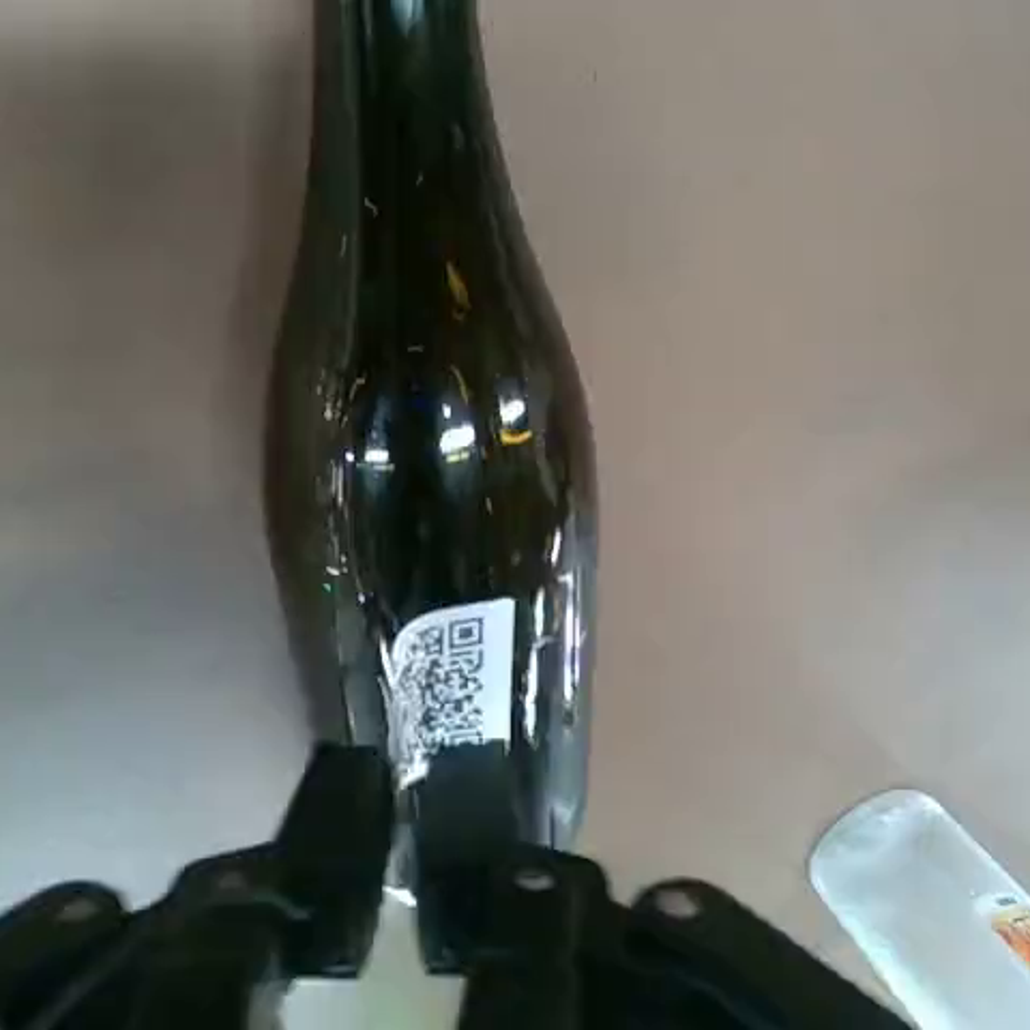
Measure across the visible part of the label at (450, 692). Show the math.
True span ≈ 2.9 cm
Edge pixels: (389, 692), (511, 692)
Apparent span = 511 − 389 = 122 px
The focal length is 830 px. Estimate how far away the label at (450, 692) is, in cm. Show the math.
Depth = focal length × true span / apparent span = 830 × 2.9 / 122 = 19.7 cm
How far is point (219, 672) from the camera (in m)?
0.270
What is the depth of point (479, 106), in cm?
16.5
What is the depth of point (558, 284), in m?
0.240
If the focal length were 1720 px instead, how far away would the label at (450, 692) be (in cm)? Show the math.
Depth = focal length × true span / apparent span = 1720 × 2.9 / 122 = 40.9 cm
